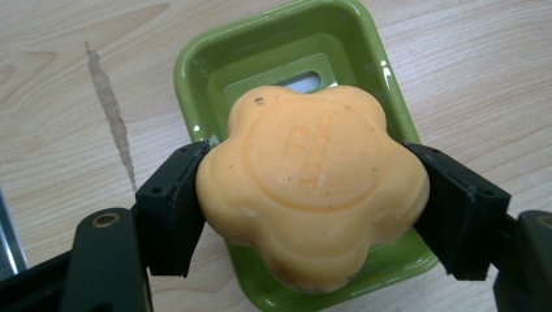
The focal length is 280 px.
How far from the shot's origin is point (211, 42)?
119 millimetres

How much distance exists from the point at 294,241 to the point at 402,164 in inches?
1.20

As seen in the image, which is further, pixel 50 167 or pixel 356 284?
pixel 50 167

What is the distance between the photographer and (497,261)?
68mm

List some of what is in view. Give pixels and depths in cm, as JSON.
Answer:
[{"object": "orange flower-shaped soap", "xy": [311, 181], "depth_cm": 6.1}, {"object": "green soap dish", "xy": [274, 44], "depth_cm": 13.5}]

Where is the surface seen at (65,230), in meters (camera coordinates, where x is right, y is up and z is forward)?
(-0.117, -0.042, 0.156)

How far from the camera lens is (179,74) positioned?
11.7 cm

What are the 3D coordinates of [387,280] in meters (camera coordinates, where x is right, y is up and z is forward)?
(0.044, -0.049, 0.112)

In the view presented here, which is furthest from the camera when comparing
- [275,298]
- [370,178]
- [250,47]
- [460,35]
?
[460,35]

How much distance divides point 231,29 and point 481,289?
17.7 cm

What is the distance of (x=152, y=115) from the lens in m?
0.159

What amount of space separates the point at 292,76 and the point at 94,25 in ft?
0.400

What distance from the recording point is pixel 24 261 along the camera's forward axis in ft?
0.509

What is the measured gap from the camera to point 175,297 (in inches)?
5.92

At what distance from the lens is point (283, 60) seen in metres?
0.144

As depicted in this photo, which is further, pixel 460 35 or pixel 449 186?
pixel 460 35

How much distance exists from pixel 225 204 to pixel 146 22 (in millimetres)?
147

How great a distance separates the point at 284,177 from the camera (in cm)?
6.2
